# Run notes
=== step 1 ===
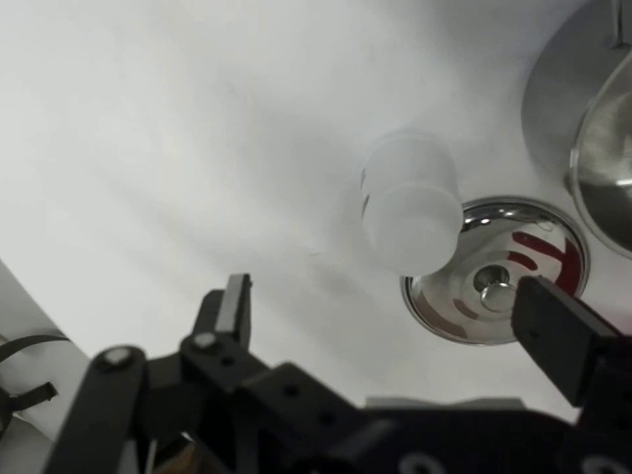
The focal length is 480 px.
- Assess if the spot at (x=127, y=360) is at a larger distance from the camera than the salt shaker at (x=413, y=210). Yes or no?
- no
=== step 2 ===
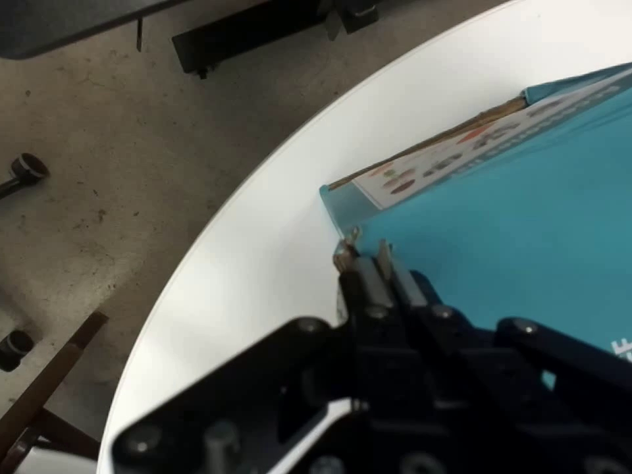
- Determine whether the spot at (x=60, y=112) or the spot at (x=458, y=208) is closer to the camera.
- It's the spot at (x=458, y=208).
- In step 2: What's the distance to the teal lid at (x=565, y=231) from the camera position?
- The depth is 0.169m.
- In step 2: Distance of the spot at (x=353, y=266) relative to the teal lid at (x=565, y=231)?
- About 0.073m, straight-line.
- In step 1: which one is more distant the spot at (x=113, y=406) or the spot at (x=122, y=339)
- I'd go with the spot at (x=122, y=339).
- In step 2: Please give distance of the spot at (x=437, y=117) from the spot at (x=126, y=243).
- My estimate is 0.916m.
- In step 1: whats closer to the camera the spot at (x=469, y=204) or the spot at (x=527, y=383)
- The spot at (x=469, y=204), it seems.
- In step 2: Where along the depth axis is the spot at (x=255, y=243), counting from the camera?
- The spot at (x=255, y=243) sits about 0.323m away.
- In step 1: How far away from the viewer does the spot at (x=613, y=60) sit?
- Maybe 0.152m.
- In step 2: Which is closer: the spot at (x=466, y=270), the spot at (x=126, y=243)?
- The spot at (x=466, y=270) is nearer the lens.
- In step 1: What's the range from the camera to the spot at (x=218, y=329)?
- 0.123m, roughly.
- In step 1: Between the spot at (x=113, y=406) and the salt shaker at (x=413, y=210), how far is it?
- I'd say 0.120m.
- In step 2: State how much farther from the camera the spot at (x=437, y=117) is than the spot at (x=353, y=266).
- Looks like 0.145m.
